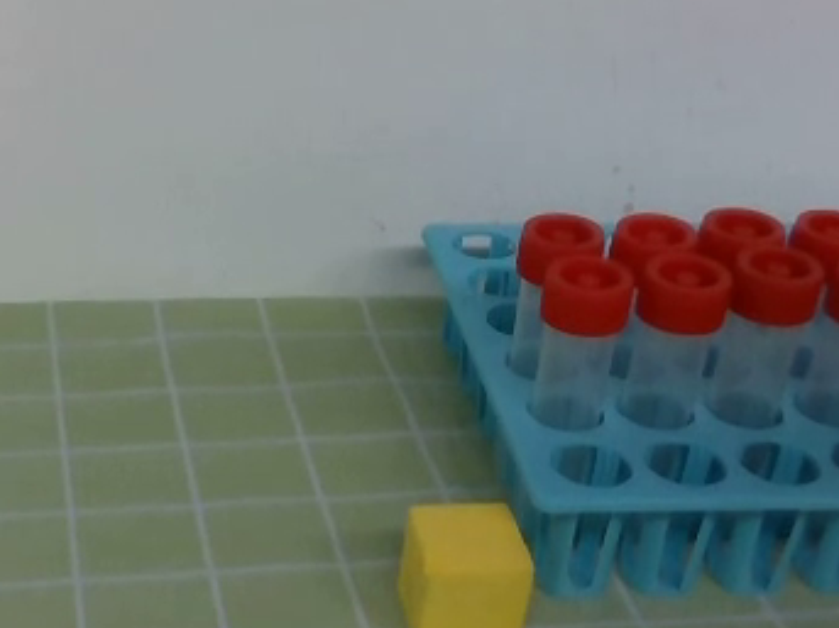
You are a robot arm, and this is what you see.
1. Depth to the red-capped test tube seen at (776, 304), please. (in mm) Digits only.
493
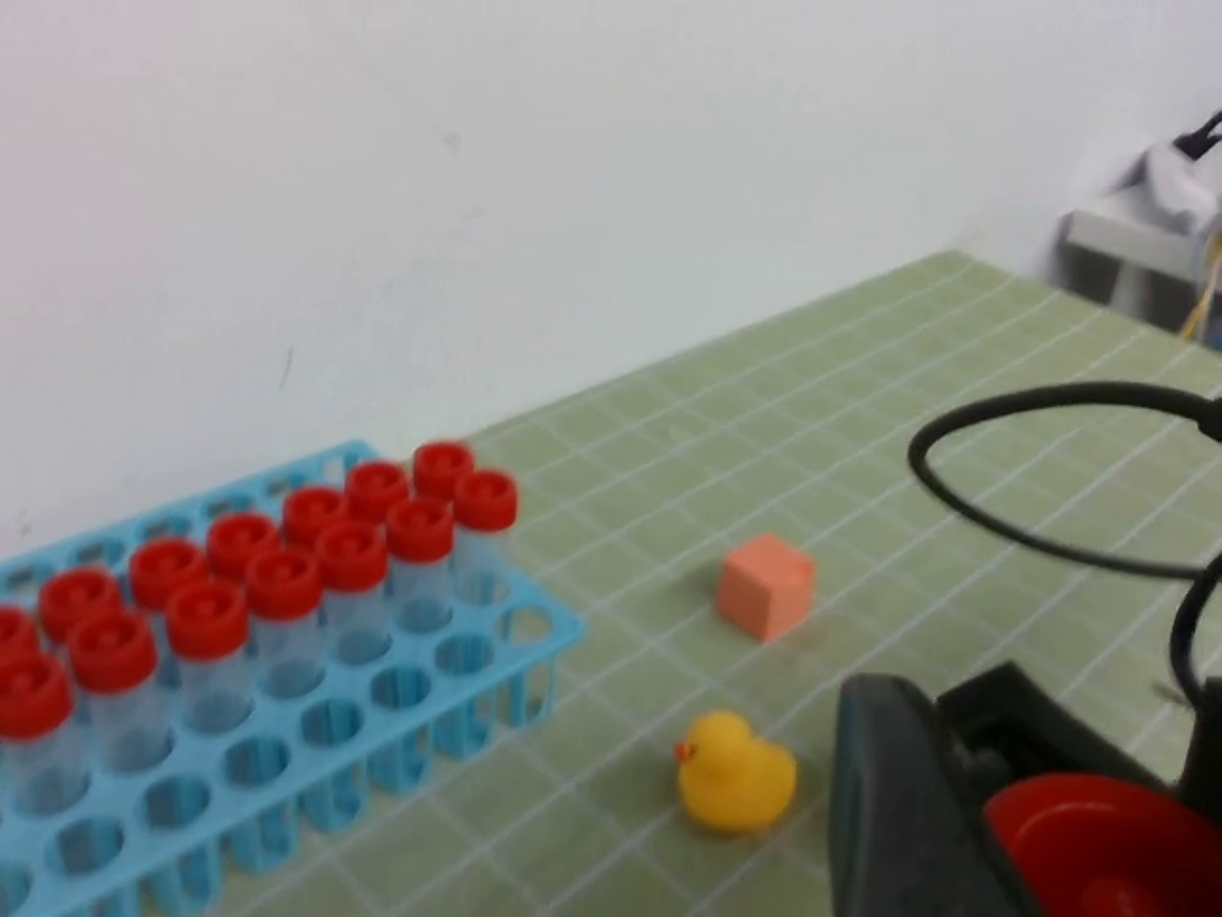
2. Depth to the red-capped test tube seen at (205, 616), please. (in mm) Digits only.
440
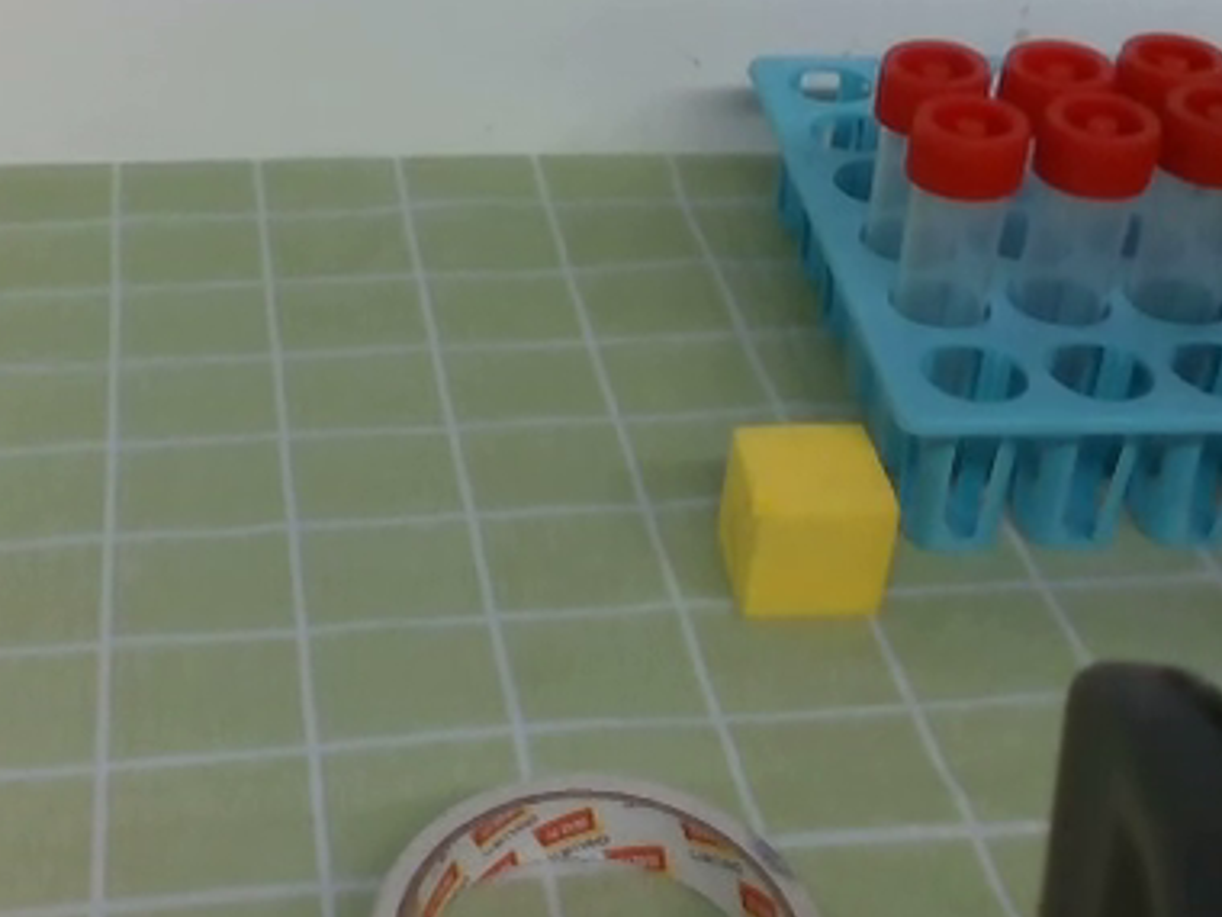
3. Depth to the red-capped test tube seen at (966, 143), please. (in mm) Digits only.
481
